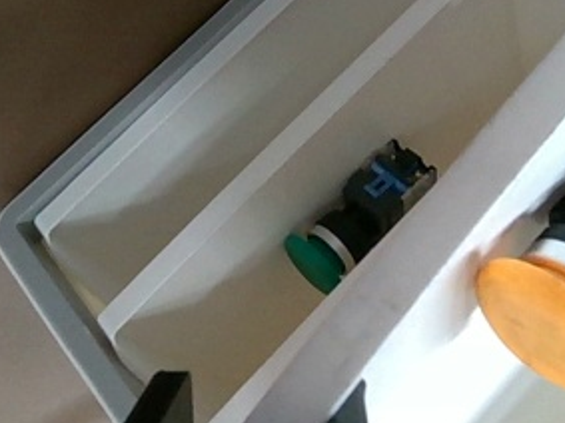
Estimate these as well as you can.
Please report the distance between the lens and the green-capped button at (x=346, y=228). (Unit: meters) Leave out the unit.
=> 0.374
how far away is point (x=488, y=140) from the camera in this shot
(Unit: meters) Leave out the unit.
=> 0.164
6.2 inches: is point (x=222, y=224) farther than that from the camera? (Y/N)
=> Y
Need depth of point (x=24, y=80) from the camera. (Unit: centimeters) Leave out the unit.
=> 33.5
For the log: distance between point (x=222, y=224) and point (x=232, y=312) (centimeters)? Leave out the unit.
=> 6.3
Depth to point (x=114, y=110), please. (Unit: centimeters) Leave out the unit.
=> 36.9
